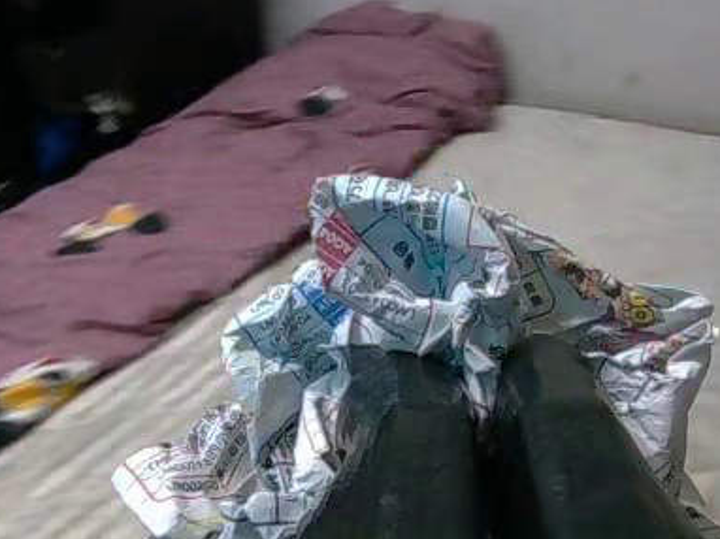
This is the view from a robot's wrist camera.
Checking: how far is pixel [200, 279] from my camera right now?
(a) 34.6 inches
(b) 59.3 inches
a
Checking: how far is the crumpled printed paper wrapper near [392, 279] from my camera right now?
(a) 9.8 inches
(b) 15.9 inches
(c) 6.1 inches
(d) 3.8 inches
d
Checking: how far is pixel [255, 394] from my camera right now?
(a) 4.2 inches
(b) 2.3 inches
a
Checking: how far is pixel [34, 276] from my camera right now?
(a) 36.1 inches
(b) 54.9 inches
a
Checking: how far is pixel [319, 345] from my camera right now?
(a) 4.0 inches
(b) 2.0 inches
a
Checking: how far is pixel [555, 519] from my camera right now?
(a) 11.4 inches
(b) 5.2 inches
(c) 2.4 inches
c
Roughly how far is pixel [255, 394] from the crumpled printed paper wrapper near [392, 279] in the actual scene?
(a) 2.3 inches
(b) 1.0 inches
b
